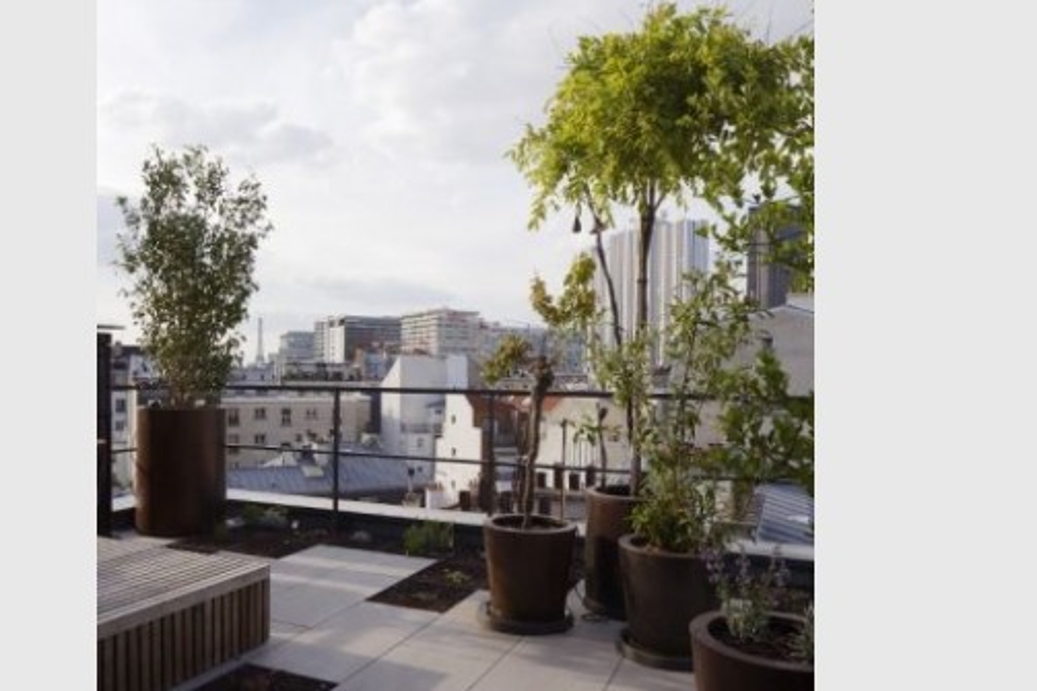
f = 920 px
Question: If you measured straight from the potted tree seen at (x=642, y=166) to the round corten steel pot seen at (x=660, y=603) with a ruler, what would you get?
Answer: 2.17m.

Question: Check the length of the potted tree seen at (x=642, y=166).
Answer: 2.98m.

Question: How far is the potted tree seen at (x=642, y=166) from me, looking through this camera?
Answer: 4.63m.

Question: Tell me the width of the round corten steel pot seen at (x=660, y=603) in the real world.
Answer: 0.53m.

